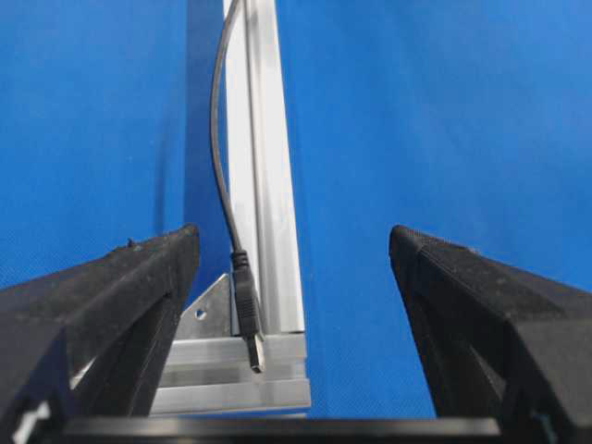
Give the depth of the spot at (269, 250) relative to the camera. Report lengths in millimetres. No need to be exact. 246mm
How far into the scene is the spot at (29, 312), counting from the camera (millimetres)? No need to be exact. 82mm
Is the distance from the camera to the plug at (247, 310) smaller than the distance from the camera to the spot at (179, 80)? Reply YES or NO. YES
The spot at (479, 339) vs the spot at (584, 135), which is nearer the lens? the spot at (479, 339)
More than 100mm between the camera and the spot at (282, 381)? Reply YES or NO. YES
What's the camera depth reading for the spot at (566, 343) (millimetres)? No need to be exact. 77mm
